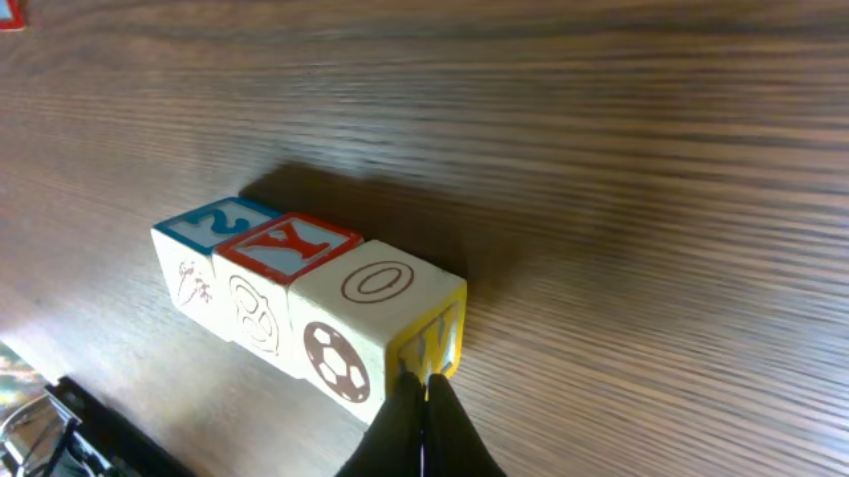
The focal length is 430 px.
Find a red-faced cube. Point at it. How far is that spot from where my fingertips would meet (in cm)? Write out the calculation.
Where the fingertips would meet: at (419, 394), depth ≈ 9.5 cm
Red-faced cube: at (287, 247), depth ≈ 11.4 cm
Ahead = object depth - fingertip depth = 11.4 - 9.5 = 1.9 cm
Right of the fingertips ≈ -3.5 cm
Down from the fingertips ≈ -3.2 cm
Straight-line distance = sqrt(ahead^2 + right^2 + down^2) = sqrt(1.9^2 + (-3.5)^2 + (-3.2)^2) = 5.1 cm
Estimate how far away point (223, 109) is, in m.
0.135
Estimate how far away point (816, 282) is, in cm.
6.8
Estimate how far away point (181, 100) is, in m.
0.146
